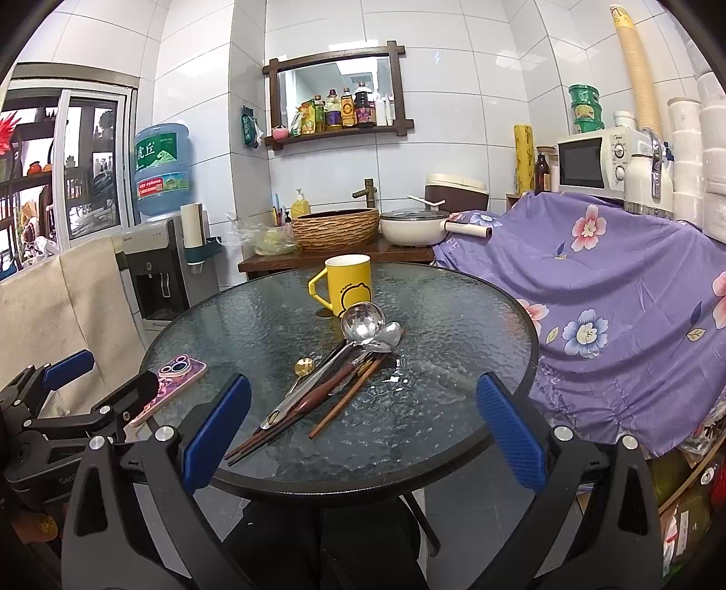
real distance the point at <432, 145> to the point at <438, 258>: 70 cm
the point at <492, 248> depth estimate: 88 cm
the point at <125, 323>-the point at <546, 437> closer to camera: The point at <546, 437>
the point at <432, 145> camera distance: 127 cm
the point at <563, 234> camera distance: 78 cm
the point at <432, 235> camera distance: 101 cm
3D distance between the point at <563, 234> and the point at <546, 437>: 99 cm
